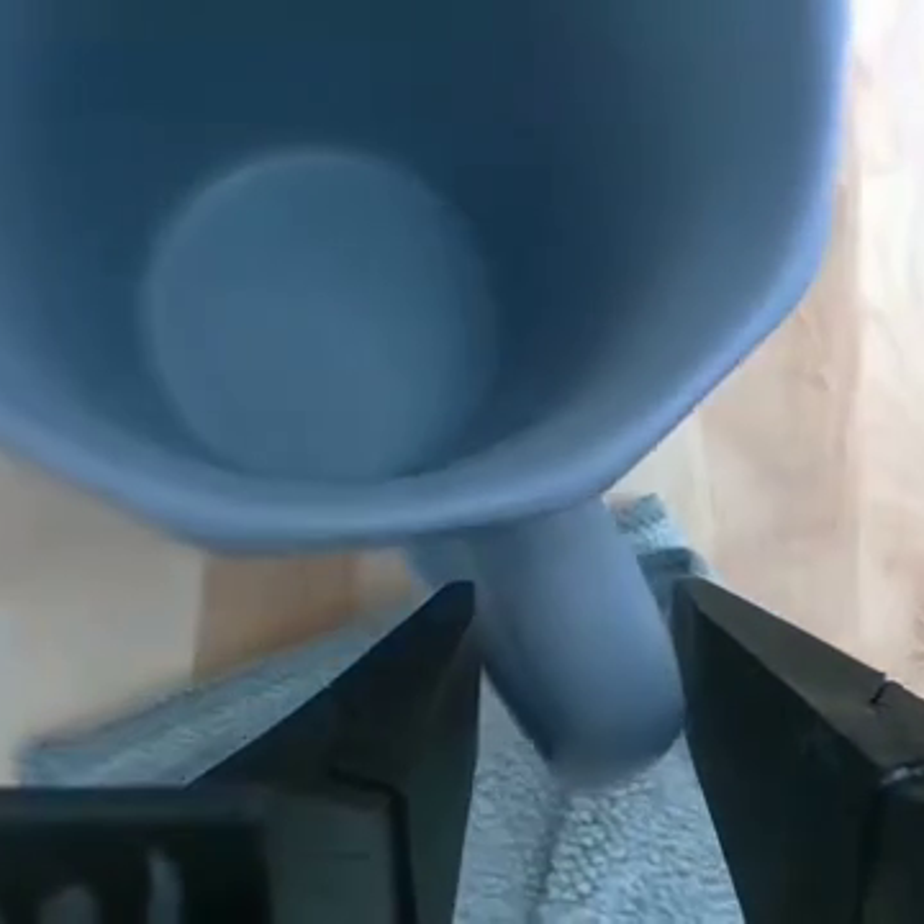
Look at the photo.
- lateral correction for the grey-blue mug: left
- axial distance tip to the grey-blue mug: 69mm
- gripper-frame in-plane TCP move to the grey cloth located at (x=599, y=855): 7mm right, 57mm down
- EE-frame vertical error the grey-blue mug: 36mm up
- fingertip advance needed to reach the grey cloth: 14mm
